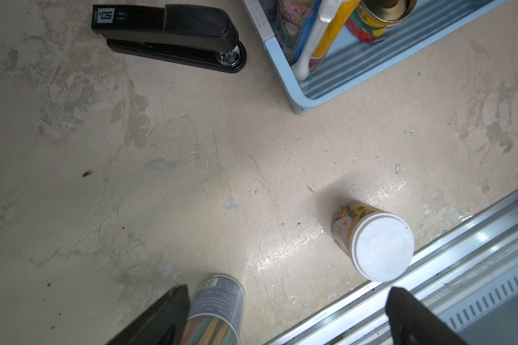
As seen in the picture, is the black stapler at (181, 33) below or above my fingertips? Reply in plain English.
In the picture, the black stapler at (181, 33) is above the fingertips.
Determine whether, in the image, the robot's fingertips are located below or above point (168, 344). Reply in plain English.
In the image, the robot's fingertips are above point (168, 344).
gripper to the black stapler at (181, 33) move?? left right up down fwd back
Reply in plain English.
10.2 cm left, 11.2 cm up and 17.1 cm forward in the gripper frame.
